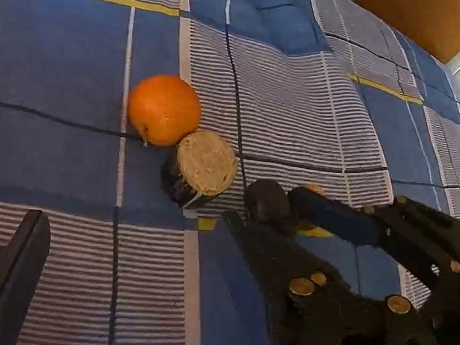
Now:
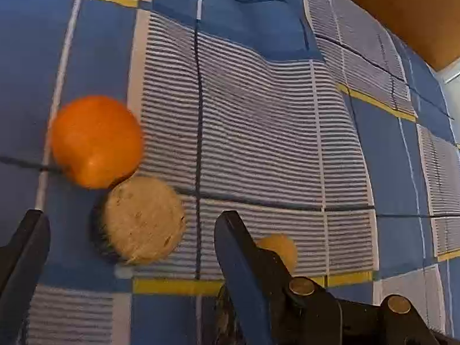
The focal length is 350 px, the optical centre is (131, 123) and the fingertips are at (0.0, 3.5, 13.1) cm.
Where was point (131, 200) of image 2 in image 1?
[196, 147]
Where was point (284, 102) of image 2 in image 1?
[302, 87]
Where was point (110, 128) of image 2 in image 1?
[174, 95]
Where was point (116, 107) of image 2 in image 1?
[177, 81]
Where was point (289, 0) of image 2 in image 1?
[300, 6]
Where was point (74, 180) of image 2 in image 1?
[150, 137]
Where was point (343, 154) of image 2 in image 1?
[356, 128]
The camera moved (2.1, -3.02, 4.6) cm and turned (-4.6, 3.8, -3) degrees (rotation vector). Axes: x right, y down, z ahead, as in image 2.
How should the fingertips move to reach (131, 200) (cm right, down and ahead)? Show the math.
Match in image 1: (196, 147)
Lens distortion: small
Without the rotation = (196, 147) rotated by (4.6, -3.8, 3) degrees = (172, 121)
Parallax in y = 121 - 200 = -79 px
Pixels from centre = 121 - 123 = -2 px
Depth = (focal length × move down - pixels from centre × move ahead) / parallax = (350 × (-3.02) - (-2) × 4.6) / (-79) = (-1057 - (-9.2)) / (-79) = -1047.8 / (-79) = 13.3 cm
Right of the camera = (x - centre x) × depth / focal length = (131 - 131) × 13.3 / 350 = 0.0 cm
Down from the camera = (y - centre y) × depth / focal length = (200 - 123) × 13.3 / 350 = 2.9 cm
From the fingertips = (right, down, depth) - fingertips = (0.0, 2.9, 13.3) - (0.0, 3.5, 13.1) = (0.0, -0.6, 0.2) cm
Would the fingertips close on that exact spot? yes
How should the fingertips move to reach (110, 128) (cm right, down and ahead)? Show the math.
Match in image 1: (174, 95)
Lens distortion: small
Without the rotation = (174, 95) rotated by (4.6, -3.8, 3) degrees = (153, 68)
Parallax in y = 68 - 128 = -60 px
Pixels from centre = 68 - 123 = -55 px
Depth = (focal length × move down - pixels from centre × move ahead) / parallax = (350 × (-3.02) - (-55) × 4.6) / (-60) = (-1057 - (-253)) / (-60) = -804 / (-60) = 13.4 cm
Right of the camera = (x - centre x) × depth / focal length = (110 - 131) × 13.4 / 350 = -0.8 cm
Down from the camera = (y - centre y) × depth / focal length = (128 - 123) × 13.4 / 350 = 0.2 cm
From the fingertips = (right, down, depth) - fingertips = (-0.8, 0.2, 13.4) - (0.0, 3.5, 13.1) = (-0.8, -3.3, 0.3) cm
Would the fingertips close on that exact spot? no
